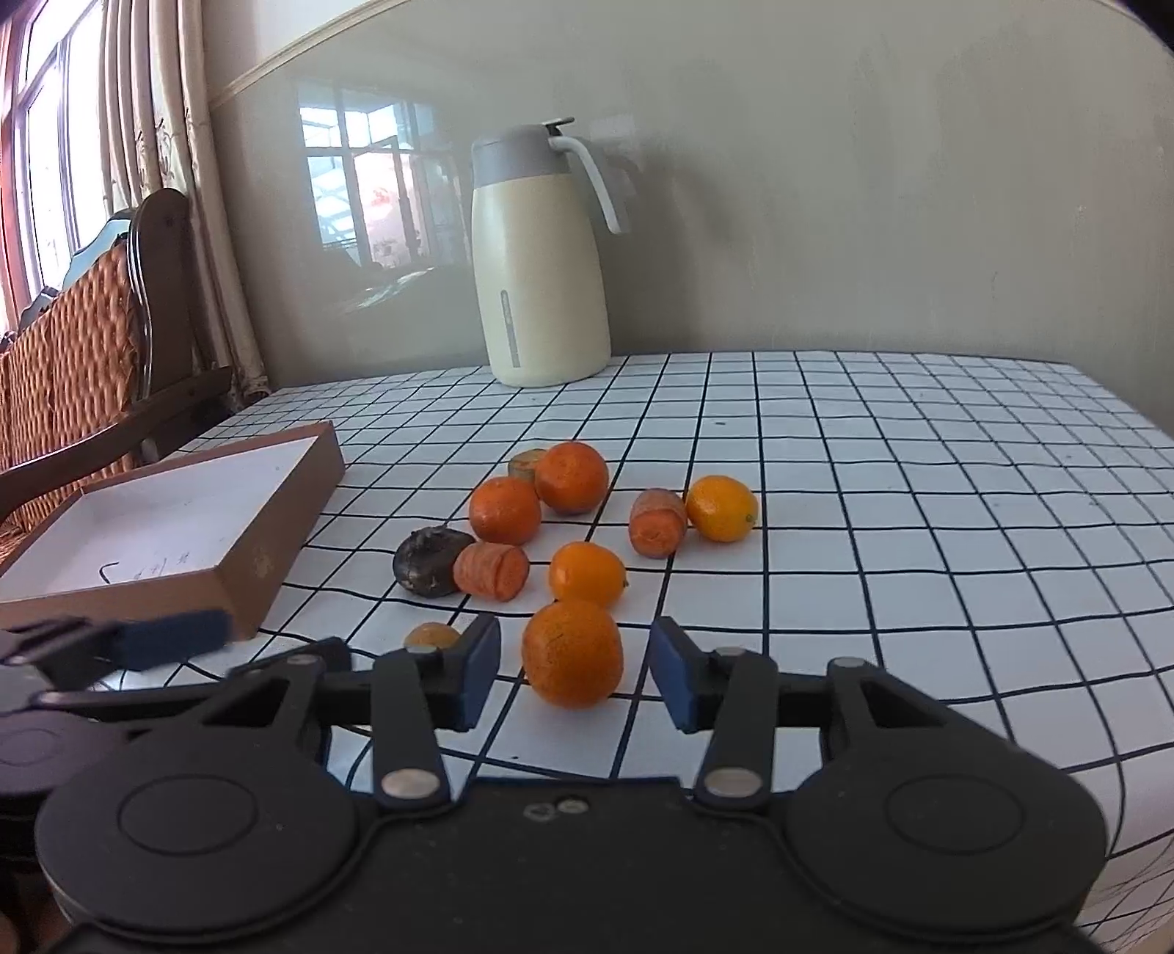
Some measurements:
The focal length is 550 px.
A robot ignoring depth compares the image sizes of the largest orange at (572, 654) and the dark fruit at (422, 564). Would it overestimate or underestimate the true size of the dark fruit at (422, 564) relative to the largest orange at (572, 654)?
Underestimate.
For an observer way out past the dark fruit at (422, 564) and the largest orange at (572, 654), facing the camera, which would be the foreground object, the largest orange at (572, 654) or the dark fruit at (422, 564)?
The dark fruit.
